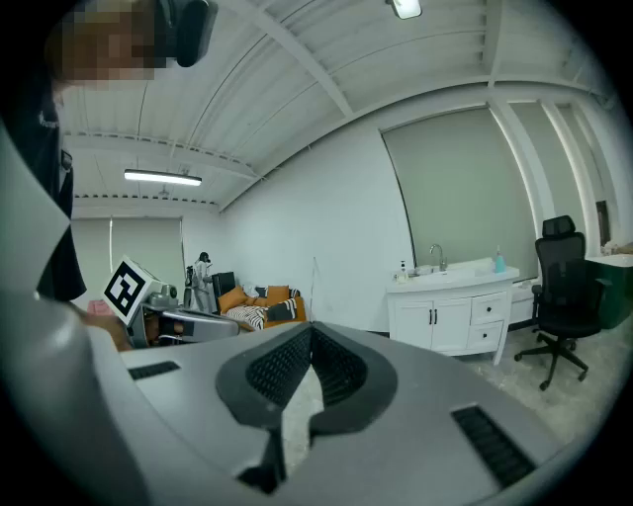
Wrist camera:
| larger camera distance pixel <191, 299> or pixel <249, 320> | Pixel <191, 299> |
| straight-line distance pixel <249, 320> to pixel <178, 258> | 8.9ft |
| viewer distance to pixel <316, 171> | 6.4ft |
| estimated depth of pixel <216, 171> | 7.4ft |
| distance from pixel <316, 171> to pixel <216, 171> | 6.2ft |
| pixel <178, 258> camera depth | 9.5ft |
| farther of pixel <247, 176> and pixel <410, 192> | Pixel <247, 176> |
